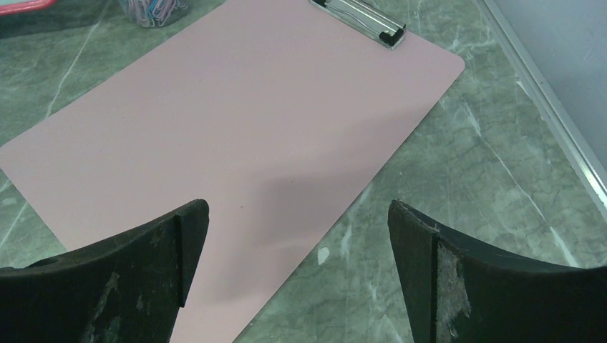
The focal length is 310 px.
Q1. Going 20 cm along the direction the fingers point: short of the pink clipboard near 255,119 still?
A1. No.

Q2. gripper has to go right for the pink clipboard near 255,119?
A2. No.

